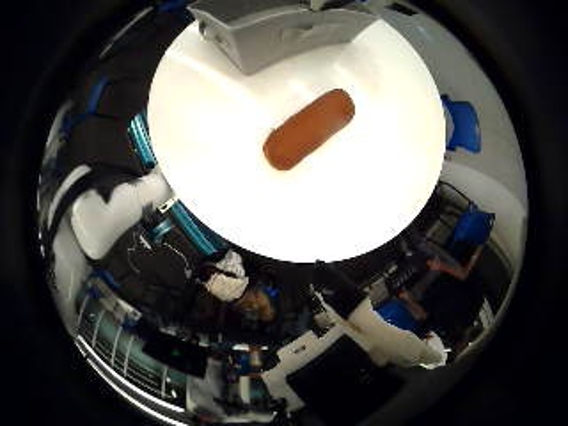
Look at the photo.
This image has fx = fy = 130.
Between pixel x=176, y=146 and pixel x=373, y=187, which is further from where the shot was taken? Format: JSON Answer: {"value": "pixel x=373, y=187"}
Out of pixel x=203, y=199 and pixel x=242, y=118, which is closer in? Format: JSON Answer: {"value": "pixel x=242, y=118"}
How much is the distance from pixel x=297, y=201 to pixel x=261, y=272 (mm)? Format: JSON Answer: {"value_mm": 1290}
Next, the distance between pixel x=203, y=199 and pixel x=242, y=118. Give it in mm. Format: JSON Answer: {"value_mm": 227}
